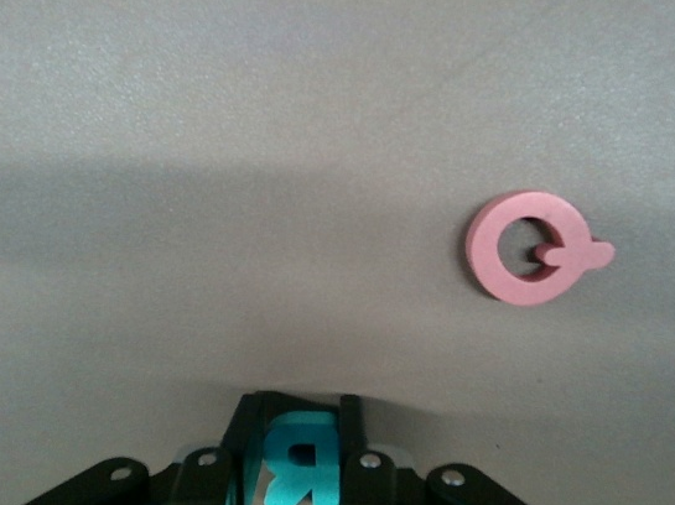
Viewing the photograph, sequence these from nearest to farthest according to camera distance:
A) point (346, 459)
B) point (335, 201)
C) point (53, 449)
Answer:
point (346, 459), point (335, 201), point (53, 449)

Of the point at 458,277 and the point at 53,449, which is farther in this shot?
the point at 53,449

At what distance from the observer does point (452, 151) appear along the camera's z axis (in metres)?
0.14

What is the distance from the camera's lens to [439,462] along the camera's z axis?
156mm

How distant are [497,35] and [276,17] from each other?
0.06 meters

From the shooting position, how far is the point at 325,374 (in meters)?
0.15

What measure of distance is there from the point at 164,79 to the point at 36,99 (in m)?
0.04

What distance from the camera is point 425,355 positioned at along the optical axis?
0.492 feet

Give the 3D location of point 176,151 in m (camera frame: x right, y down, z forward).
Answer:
(-0.049, -0.031, 0.145)

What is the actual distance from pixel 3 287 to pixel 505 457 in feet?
0.57

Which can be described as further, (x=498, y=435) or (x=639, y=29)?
(x=498, y=435)

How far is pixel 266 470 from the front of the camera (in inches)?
6.31

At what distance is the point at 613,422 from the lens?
14.9 cm

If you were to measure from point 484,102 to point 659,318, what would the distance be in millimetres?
82

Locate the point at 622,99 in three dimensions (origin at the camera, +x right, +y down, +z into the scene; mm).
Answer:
(79, -42, 133)

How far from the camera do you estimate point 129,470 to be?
4.28 inches

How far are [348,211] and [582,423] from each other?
3.89 inches

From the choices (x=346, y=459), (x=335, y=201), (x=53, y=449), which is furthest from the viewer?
(x=53, y=449)

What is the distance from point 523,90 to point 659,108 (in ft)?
0.12

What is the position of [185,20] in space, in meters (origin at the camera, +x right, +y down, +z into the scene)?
(-0.044, -0.067, 0.139)

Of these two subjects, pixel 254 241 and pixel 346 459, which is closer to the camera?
pixel 346 459

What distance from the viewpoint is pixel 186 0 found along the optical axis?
138 millimetres

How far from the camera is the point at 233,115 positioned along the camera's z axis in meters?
0.14
